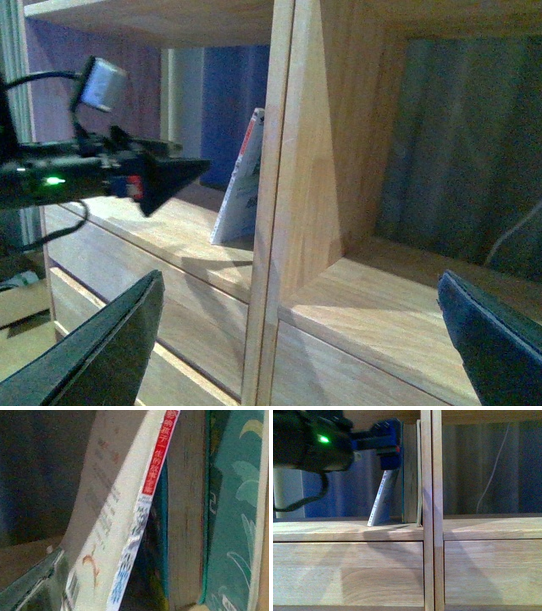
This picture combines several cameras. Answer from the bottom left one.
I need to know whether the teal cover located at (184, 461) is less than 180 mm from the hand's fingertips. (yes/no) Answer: yes
